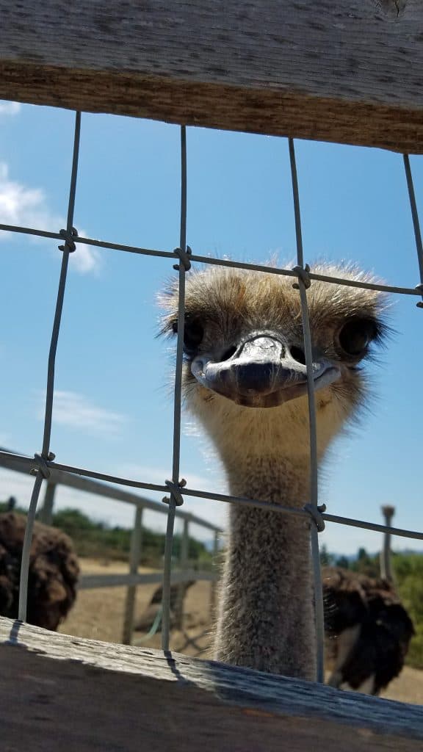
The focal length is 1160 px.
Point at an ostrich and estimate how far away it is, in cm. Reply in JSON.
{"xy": [269, 437], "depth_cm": 119.5}
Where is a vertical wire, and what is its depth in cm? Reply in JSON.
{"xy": [311, 428], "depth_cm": 79.2}
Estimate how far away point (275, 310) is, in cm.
122.9
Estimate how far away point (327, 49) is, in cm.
79.4
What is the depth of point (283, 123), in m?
0.812
